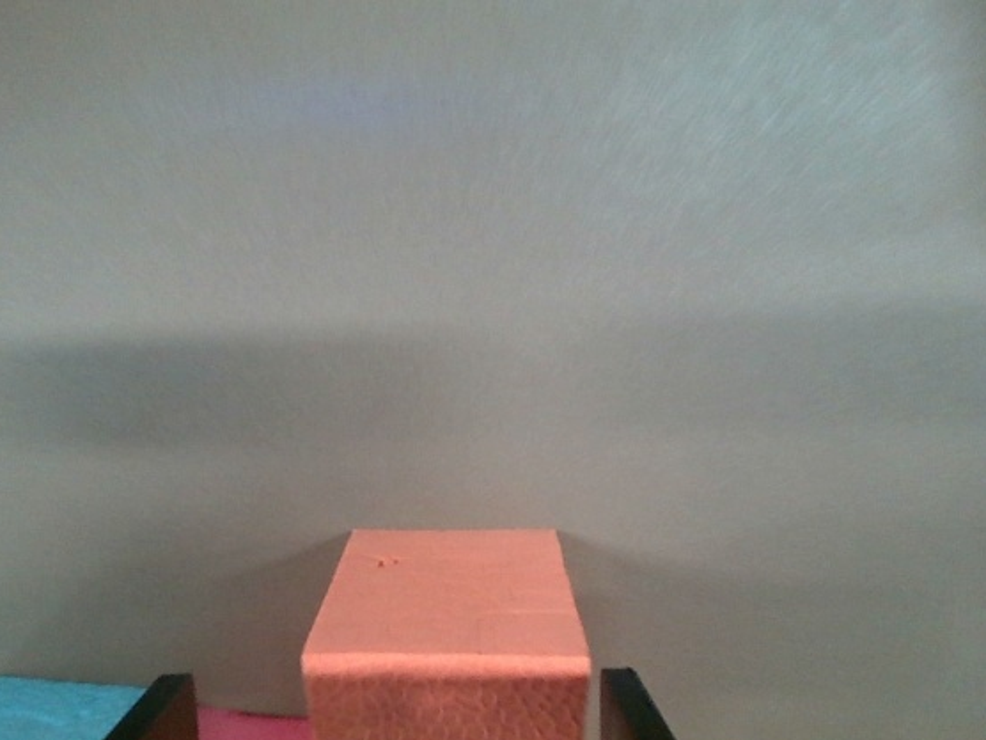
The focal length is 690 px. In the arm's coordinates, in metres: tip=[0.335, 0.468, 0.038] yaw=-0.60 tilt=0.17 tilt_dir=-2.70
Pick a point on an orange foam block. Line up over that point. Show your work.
Orange foam block: pixel (447, 666)
Where the gripper would land: (400, 678)
Error right in the picture ≈ 0.013 m
Error up in the picture ≈ 0.018 m
Picture right, in the arm's axes = (cos(yaw), sin(yaw)) = (cos(-0.60), sin(-0.60)) = (0.825, -0.565)
Picture up, in the arm's axes = (-sin(yaw), cos(yaw)) = (0.565, 0.825)
Move = error right · picture right + error up · picture up = 0.013 · (0.825, -0.565) + 0.018 · (0.565, 0.825) = (0.021, 0.008) m
New position = tip + move = (0.335, 0.468) + (0.021, 0.008) = (0.356, 0.476) m
Distance to move = √(0.021² + 0.008²) = 0.022 m
Lined up before moving (within 0.02 m)? 0.022 ≥ 0.02, so no
